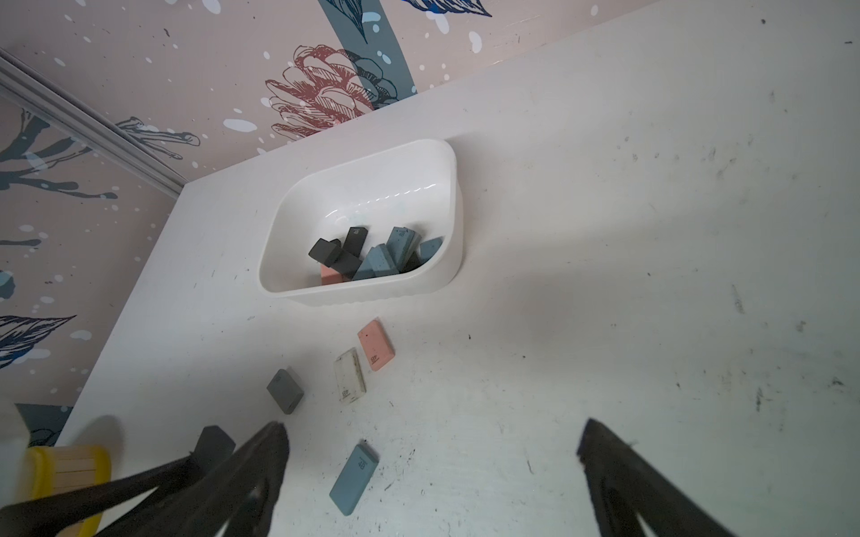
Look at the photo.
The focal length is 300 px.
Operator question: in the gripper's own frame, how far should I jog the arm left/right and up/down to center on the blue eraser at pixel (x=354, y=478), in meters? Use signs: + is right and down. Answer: [-0.07, 0.19]
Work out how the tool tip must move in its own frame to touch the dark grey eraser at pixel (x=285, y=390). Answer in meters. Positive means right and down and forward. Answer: [-0.17, 0.18, 0.18]
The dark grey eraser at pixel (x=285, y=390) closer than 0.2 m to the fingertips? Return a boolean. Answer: False
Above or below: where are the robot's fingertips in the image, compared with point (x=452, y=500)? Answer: Above
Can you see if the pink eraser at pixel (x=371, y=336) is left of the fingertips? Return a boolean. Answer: True
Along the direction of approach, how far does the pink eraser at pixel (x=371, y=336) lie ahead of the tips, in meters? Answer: 0.19
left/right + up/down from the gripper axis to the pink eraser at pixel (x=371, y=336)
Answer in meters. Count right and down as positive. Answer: [-0.07, 0.12]
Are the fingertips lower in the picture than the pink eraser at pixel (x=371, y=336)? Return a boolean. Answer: True
